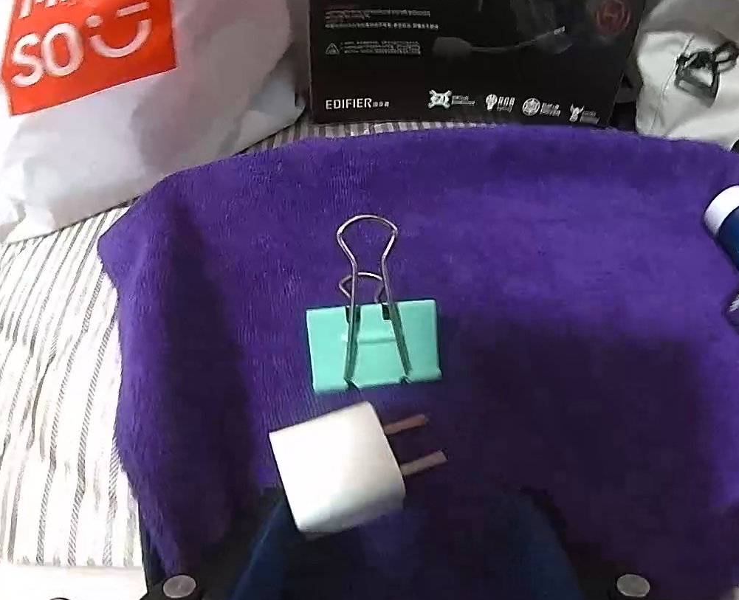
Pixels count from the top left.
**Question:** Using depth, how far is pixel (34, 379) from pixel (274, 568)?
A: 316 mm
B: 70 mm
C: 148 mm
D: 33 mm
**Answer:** C

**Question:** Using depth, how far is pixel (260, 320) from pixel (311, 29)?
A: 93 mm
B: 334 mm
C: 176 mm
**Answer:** C

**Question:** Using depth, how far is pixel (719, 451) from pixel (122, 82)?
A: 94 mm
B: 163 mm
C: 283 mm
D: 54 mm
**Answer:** C

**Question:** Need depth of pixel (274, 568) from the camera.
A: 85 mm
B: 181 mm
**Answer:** A

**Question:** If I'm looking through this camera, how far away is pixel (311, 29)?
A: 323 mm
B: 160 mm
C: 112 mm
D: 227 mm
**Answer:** D

